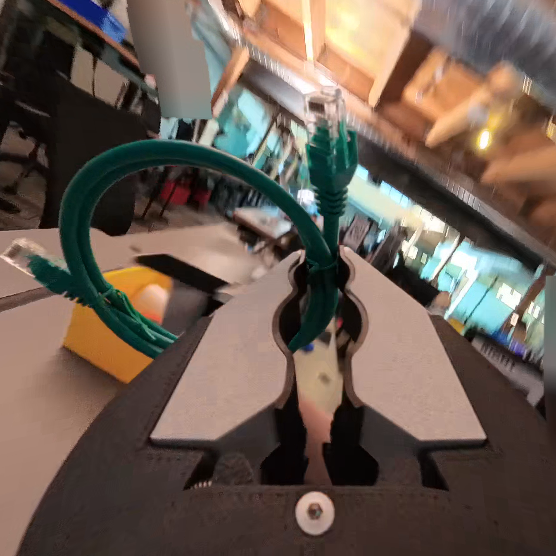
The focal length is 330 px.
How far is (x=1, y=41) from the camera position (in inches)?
63.07

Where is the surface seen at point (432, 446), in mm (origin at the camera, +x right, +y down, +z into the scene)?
(30, 32, 59)

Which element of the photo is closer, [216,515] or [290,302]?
[216,515]

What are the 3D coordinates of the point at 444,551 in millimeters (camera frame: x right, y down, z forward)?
(23, 38, 43)

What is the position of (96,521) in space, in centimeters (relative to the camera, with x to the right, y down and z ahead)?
(-2.8, 3.9, 5.7)

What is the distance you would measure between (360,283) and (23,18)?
2.916 m

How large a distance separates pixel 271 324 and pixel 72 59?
11.703ft

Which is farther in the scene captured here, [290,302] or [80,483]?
[290,302]

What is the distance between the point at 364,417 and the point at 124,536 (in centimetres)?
4.4

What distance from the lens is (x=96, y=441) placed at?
0.229 feet

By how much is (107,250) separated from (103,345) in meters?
0.426

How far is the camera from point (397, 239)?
2.082 meters

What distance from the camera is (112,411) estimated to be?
7.5cm

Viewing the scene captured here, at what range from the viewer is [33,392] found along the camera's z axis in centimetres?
41.0

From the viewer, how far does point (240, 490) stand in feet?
0.177

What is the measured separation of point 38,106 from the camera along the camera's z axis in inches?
92.90

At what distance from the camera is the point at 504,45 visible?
1.972 metres

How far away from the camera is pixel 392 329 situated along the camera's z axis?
0.086 meters

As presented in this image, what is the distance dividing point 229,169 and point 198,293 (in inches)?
6.88
